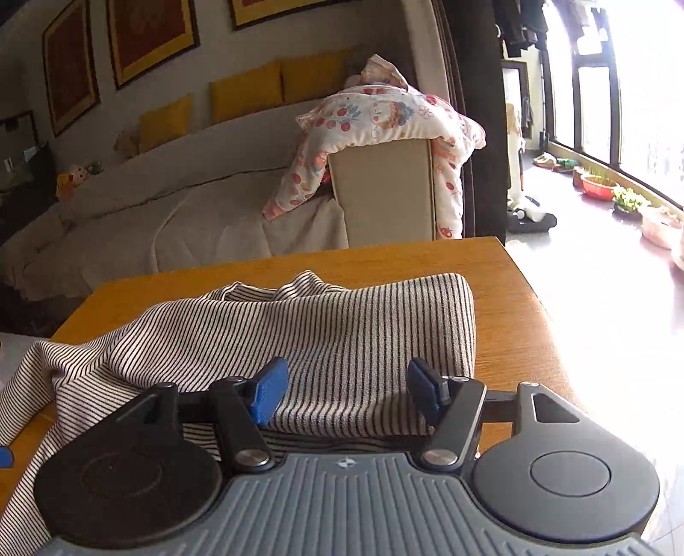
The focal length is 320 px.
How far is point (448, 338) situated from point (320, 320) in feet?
0.273

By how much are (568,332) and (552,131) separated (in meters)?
3.167

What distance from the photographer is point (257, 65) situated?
1.264 m

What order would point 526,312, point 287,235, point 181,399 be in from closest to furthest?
point 181,399
point 526,312
point 287,235

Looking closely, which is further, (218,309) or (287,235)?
(287,235)

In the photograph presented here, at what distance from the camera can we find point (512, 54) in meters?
2.119

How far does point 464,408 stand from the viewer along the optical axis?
0.078 meters

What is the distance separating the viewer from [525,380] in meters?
0.173

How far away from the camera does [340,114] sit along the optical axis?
2.038 feet

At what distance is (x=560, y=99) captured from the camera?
7.829ft

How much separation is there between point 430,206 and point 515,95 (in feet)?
11.082

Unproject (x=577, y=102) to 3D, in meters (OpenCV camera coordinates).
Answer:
(2.219, -1.808, 2.058)

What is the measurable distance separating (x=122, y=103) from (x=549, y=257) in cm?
257.8

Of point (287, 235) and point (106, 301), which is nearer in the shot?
point (106, 301)

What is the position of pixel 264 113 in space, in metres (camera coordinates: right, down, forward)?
(-0.371, -0.810, 1.265)

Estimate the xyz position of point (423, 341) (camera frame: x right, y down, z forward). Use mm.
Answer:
(44, 29, 177)

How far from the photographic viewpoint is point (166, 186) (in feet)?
4.766

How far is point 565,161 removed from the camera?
233.2 cm

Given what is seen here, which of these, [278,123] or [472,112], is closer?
[472,112]

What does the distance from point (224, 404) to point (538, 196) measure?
238.1cm

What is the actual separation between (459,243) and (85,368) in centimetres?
38.3

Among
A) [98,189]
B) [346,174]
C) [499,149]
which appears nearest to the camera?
[346,174]

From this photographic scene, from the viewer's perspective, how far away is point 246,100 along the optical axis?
4.238ft
